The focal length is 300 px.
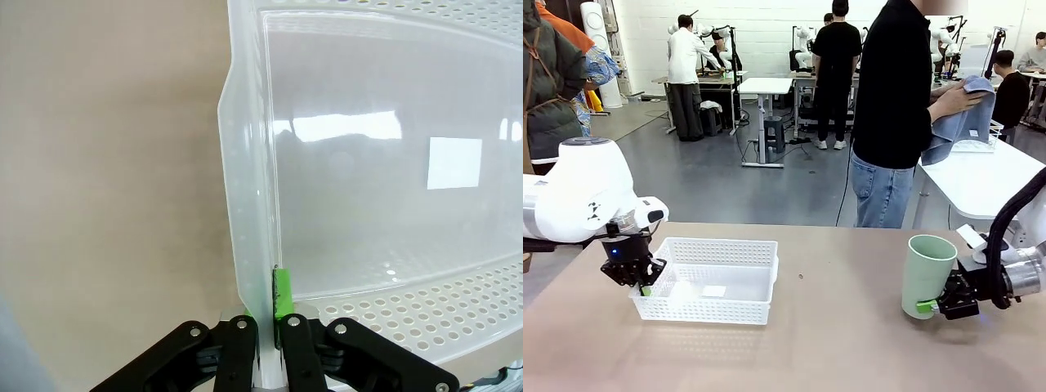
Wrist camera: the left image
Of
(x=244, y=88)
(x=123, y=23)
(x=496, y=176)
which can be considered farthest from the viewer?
(x=496, y=176)

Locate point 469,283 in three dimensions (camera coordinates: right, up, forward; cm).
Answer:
(16.1, -6.4, 18.3)

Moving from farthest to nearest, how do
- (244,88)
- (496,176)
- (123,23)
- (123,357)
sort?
1. (123,357)
2. (496,176)
3. (123,23)
4. (244,88)

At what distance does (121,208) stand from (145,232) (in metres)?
0.023

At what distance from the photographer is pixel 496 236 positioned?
0.188 m

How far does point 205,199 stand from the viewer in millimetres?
180

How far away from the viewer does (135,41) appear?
15.2 centimetres

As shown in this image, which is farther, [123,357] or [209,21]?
[123,357]

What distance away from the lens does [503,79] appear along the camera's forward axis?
0.159 meters

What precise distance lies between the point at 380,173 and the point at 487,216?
10.6cm

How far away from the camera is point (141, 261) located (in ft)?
0.632

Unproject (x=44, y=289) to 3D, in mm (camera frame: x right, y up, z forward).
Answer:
(-191, -79, 203)

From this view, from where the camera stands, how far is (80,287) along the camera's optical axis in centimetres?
20.1

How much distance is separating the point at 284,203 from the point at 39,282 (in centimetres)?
22.0

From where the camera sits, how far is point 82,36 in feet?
0.490

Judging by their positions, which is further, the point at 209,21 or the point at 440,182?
the point at 440,182

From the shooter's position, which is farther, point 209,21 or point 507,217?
point 507,217

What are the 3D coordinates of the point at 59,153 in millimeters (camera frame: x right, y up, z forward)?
(-140, 33, 171)

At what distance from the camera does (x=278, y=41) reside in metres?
0.154

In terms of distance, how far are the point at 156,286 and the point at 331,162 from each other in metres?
0.147

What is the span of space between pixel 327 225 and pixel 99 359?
0.239 metres

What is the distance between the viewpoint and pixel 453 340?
0.144m

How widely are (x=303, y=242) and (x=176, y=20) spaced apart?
16.0 centimetres
